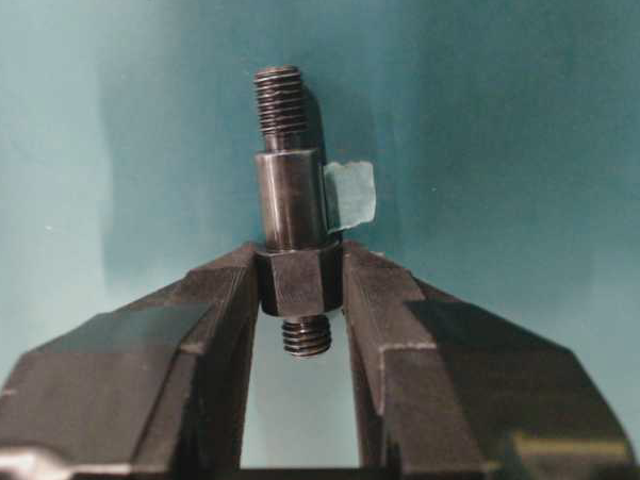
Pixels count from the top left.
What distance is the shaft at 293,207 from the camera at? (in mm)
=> The depth is 155 mm.
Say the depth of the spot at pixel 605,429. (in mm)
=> About 79 mm.
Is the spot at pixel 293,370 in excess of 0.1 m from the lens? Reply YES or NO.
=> YES
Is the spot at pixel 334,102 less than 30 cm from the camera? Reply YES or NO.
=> YES
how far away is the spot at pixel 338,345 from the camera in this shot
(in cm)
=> It's 17.8 cm away.
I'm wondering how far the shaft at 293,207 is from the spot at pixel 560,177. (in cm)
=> ~6.4 cm
